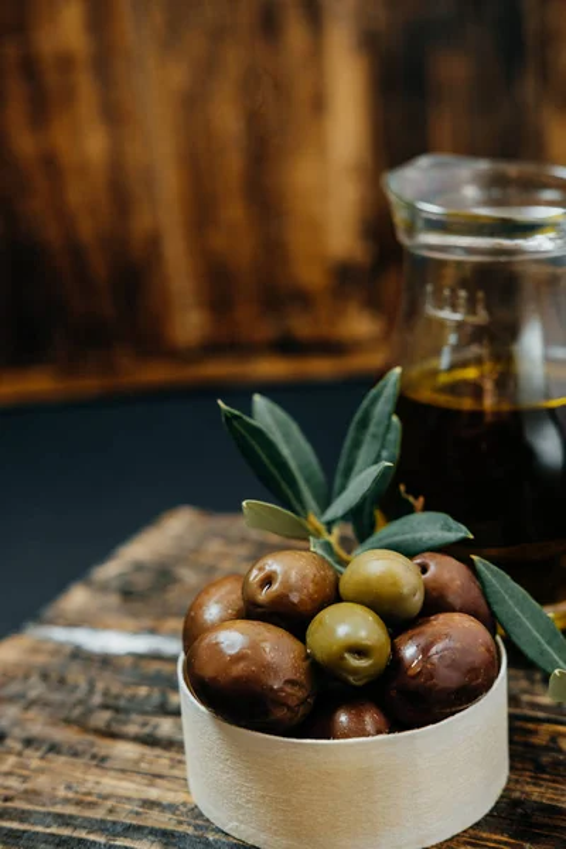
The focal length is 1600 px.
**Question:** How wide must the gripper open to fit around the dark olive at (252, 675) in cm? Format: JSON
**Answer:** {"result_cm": 2.4}

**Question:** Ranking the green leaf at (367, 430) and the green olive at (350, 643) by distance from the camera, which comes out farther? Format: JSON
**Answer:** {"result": "green leaf"}

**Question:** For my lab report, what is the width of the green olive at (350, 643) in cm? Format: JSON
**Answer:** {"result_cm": 1.9}

